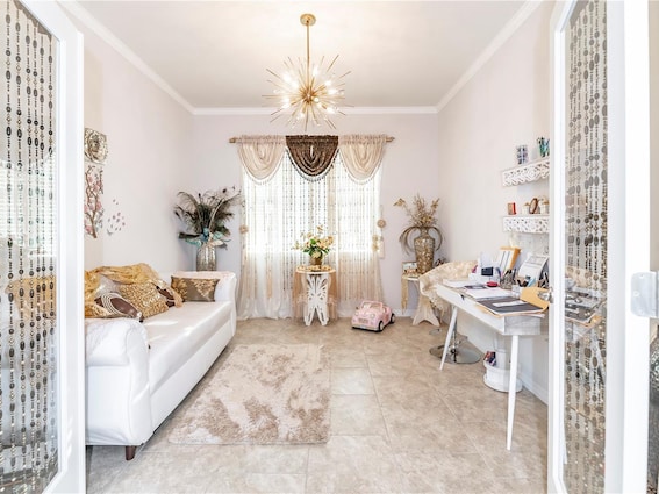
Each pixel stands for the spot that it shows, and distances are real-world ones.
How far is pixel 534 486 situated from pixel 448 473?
0.38 metres

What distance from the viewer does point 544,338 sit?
2223 millimetres

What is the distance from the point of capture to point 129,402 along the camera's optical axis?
1.64 m

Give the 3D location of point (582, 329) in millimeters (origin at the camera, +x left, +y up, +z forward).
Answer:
(-817, -266, 1051)

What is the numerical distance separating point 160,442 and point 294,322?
2.46 m

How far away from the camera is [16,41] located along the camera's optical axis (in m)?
1.08

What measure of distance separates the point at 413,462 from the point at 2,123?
7.37 feet

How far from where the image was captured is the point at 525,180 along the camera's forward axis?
238 centimetres

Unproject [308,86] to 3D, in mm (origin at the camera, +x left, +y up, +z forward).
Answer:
(174, 1320, 2657)

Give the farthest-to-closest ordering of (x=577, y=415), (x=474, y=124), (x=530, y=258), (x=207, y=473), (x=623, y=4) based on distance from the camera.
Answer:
(x=474, y=124), (x=530, y=258), (x=207, y=473), (x=577, y=415), (x=623, y=4)

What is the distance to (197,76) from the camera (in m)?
3.50

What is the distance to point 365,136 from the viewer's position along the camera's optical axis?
440 cm

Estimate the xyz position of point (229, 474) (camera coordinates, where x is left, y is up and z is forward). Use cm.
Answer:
(50, -114, 161)

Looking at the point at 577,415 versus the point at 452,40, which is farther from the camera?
the point at 452,40

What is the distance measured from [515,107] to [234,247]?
359 cm

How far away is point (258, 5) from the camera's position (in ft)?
7.78

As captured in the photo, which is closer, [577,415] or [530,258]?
[577,415]

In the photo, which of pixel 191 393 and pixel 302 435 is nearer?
pixel 302 435

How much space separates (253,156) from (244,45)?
1637 millimetres

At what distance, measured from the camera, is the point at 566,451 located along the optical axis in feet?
3.76

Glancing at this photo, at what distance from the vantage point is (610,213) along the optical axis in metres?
0.81

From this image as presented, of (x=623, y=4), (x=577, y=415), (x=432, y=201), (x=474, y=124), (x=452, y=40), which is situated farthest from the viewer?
(x=432, y=201)

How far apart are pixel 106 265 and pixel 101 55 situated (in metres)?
1.77
